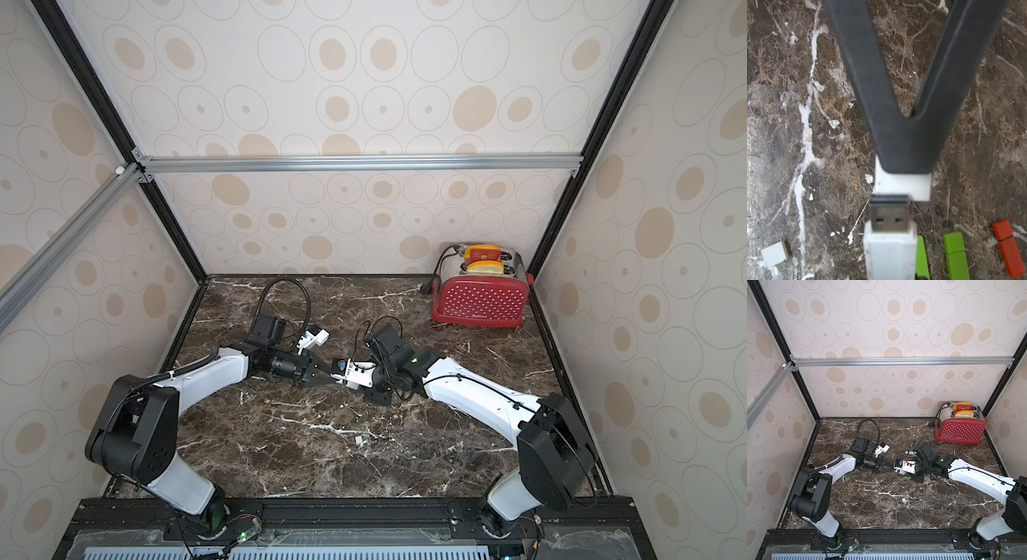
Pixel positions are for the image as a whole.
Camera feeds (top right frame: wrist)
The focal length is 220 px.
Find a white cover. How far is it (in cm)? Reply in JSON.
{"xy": [903, 182], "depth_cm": 6.8}
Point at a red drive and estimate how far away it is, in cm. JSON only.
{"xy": [1008, 248], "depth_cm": 23.3}
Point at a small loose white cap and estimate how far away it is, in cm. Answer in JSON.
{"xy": [774, 253], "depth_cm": 19.2}
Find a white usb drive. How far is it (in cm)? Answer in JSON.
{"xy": [889, 262], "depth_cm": 7.8}
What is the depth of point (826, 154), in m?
0.218
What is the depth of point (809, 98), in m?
0.222
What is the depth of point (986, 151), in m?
0.252
